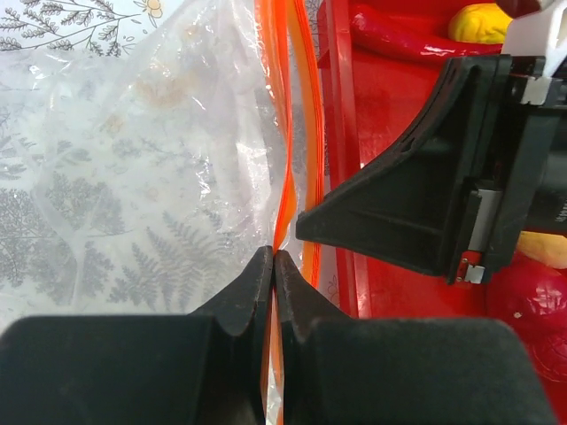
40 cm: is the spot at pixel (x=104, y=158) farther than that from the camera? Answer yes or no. no
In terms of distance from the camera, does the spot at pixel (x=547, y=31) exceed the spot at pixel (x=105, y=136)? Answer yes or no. no
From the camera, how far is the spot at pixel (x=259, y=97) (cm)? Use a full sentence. The camera sees the spot at pixel (x=259, y=97) at a depth of 32.0 cm.
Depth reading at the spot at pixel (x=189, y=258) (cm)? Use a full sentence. Measured from the camera, the spot at pixel (x=189, y=258) is 30.7 cm away.
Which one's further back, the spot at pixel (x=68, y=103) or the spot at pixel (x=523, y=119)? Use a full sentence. Comparing how far the spot at pixel (x=68, y=103) and the spot at pixel (x=523, y=119) are from the camera, the farther is the spot at pixel (x=68, y=103).
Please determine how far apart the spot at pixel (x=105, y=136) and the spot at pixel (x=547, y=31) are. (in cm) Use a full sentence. A straight line from the spot at pixel (x=105, y=136) to the spot at pixel (x=547, y=31) would be 29.3 cm long.
